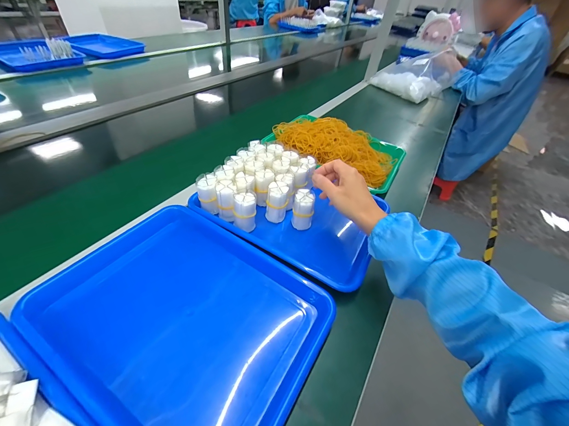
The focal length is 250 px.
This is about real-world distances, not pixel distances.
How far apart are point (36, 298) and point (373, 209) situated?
450 millimetres

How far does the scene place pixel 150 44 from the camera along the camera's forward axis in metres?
2.114

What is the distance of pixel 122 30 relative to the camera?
185.2 cm

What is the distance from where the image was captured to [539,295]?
1339 mm

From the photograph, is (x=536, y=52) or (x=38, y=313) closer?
(x=38, y=313)

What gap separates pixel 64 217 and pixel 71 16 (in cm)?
182.3

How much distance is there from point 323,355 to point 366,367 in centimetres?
5.8

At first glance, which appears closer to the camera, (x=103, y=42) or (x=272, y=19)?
(x=103, y=42)

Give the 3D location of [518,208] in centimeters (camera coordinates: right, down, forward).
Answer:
(155.0, -2.8, 165.1)

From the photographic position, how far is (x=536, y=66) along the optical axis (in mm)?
1107

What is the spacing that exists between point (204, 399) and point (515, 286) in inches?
71.37

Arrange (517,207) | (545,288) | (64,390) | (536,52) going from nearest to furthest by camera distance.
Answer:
(64,390) → (536,52) → (545,288) → (517,207)

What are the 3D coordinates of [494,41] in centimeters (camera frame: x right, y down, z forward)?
(102.8, -84.1, 122.0)

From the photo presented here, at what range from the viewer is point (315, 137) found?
59.6cm

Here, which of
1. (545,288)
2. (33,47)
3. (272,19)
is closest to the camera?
(33,47)

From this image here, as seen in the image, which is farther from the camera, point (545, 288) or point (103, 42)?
point (545, 288)

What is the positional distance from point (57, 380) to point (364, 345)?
349 millimetres

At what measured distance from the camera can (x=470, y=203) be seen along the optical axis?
158.5 cm

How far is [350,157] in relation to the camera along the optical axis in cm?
58.4

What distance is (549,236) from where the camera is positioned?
152.6cm

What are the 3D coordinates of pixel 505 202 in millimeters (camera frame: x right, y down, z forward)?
(1481, -69, 1670)

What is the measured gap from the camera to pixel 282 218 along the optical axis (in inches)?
18.57
